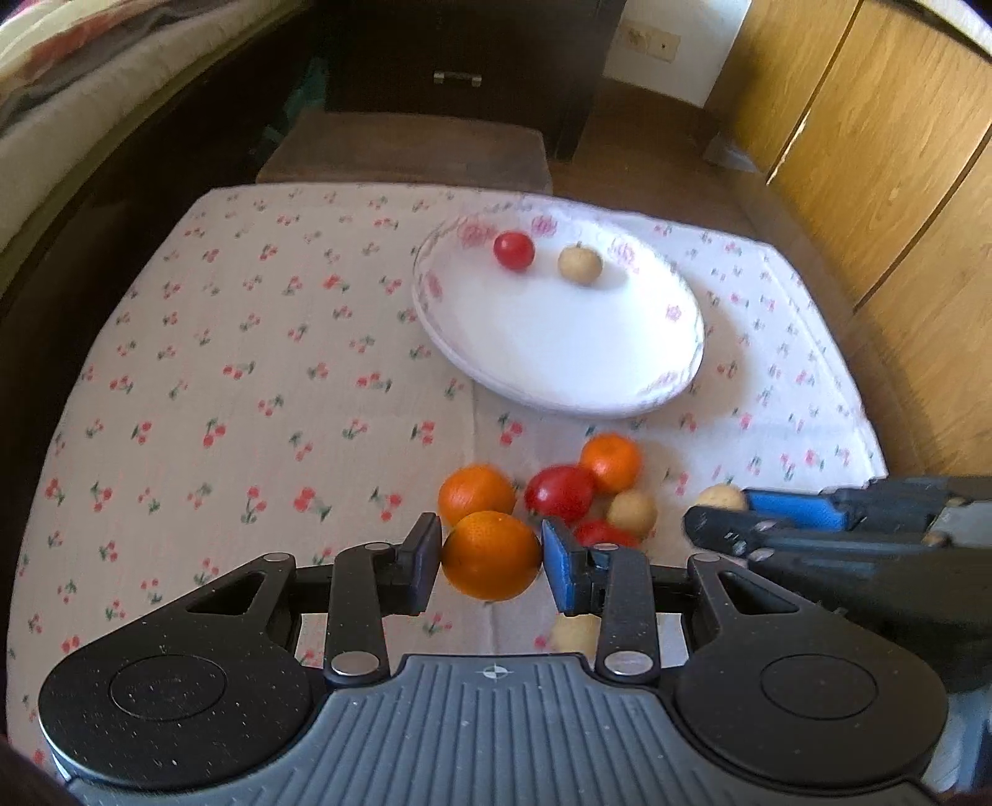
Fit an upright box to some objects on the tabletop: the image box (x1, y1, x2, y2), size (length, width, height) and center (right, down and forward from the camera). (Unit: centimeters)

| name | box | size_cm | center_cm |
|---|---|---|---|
| white plate | [412, 200, 704, 417] | [18.2, 18.0, 3.7] | [4.2, -6.3, 29.5] |

